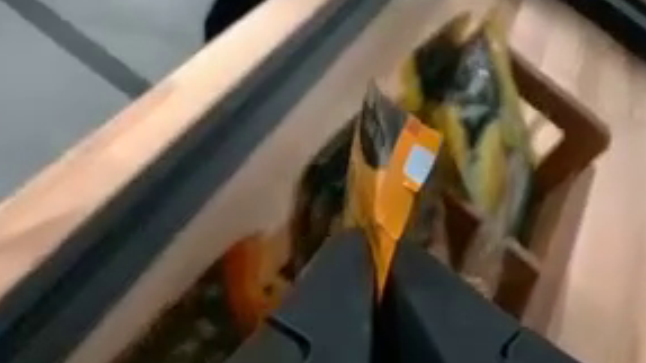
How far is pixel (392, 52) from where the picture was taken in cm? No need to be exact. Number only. 38
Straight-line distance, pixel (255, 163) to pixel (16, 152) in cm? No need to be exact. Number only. 112
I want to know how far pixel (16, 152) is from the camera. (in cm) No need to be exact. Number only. 127
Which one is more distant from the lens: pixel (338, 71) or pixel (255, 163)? pixel (338, 71)
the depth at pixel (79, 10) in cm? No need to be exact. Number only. 161
